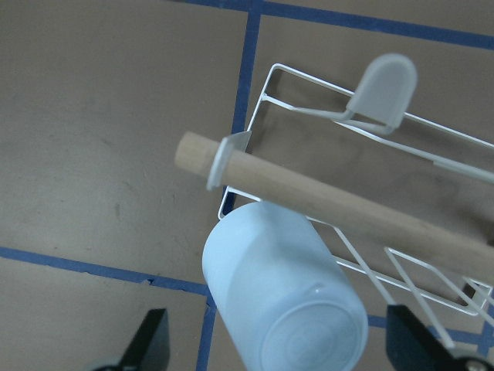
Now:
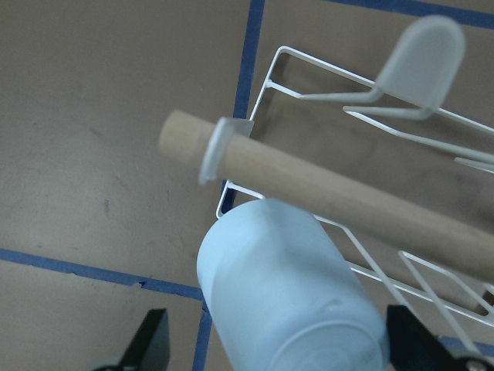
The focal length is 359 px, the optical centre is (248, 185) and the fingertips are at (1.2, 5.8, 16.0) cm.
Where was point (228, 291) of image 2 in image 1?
[229, 281]
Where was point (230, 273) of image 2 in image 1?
[231, 266]
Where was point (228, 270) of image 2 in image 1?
[230, 264]
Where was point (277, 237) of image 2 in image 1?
[272, 234]
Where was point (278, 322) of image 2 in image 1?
[271, 304]
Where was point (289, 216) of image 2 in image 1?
[282, 216]
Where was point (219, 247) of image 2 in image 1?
[221, 245]
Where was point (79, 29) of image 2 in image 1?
[91, 50]
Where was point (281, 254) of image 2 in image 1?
[275, 248]
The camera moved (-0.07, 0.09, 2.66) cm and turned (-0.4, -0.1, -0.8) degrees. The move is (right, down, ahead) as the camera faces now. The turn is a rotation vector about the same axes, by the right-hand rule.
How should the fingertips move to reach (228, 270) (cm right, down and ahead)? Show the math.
Same point in image 1: (230, 264)
Lens distortion: small
With the camera's turn undone = (230, 264) rotated by (0.4, 0.1, 0.8) degrees = (230, 261)
Disparity in y = 261 − 270 = -9 px, too small to triangulate
Depth by eye ≈ 15.8 cm
Right of the camera = (x − centre x) × depth / focal length = (228 − 248) × 15.8 / 359 = -0.9 cm
Down from the camera = (y − centre y) × depth / focal length = (270 − 185) × 15.8 / 359 = 3.7 cm
Offset = (right, down, depth) − fingertips = (-0.9, 3.7, 15.8) − (1.2, 5.8, 16.0) = (-2.1, -2.1, -0.2) cm
Is that point where the fingertips would close? no
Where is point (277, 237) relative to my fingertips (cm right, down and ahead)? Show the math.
Same point in image 1: (272, 234)
Lens distortion: small
With the camera's turn undone = (272, 234) rotated by (0.4, 0.1, 0.8) degrees = (272, 232)
Disparity in x = 272 − 277 = -5 px, too small to triangulate
Depth by eye ≈ 15.6 cm
Right of the camera = (x − centre x) × depth / focal length = (277 − 248) × 15.6 / 359 = 1.3 cm
Down from the camera = (y − centre y) × depth / focal length = (237 − 185) × 15.6 / 359 = 2.3 cm
Offset = (right, down, depth) − fingertips = (1.3, 2.3, 15.6) − (1.2, 5.8, 16.0) = (0.1, -3.5, -0.4) cm
Is that point where the fingertips would close? no
